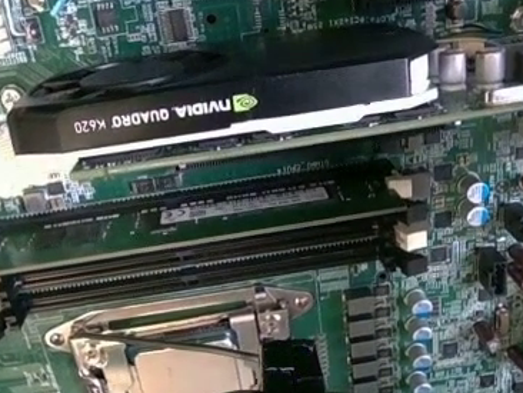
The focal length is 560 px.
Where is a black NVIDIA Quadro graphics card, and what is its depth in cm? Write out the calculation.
Position in the image: (280, 85)
Edges: (7, 117), (428, 66)
Span in the image = √((428 - 7)² + (117 - 66)²) = 424 px
True span ≈ 8.6 cm
Depth = focal length × true span / span in the image = 560 × 8.6 / 424 = 11.4 cm
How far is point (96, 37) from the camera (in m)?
0.171
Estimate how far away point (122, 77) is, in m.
0.128
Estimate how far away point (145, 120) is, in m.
0.111
